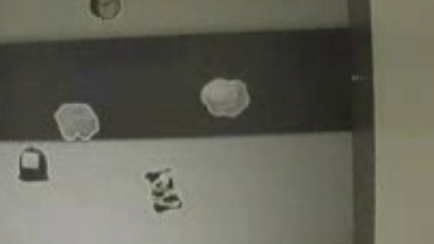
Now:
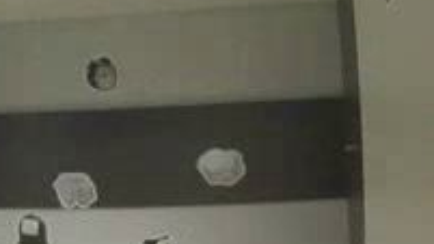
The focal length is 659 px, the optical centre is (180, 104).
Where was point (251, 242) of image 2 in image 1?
[255, 176]
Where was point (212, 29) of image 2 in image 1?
out of view
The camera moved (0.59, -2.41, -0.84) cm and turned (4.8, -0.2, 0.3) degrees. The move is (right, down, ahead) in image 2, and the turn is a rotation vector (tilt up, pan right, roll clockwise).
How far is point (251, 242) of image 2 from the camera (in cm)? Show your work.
Match in image 1: (255, 176)
Lens distortion: too large to triangulate
Estimated depth ≈ 63.3 cm
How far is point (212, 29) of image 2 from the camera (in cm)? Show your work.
Match in image 1: out of view, so can't triangulate
Estimated depth ≈ 62.6 cm
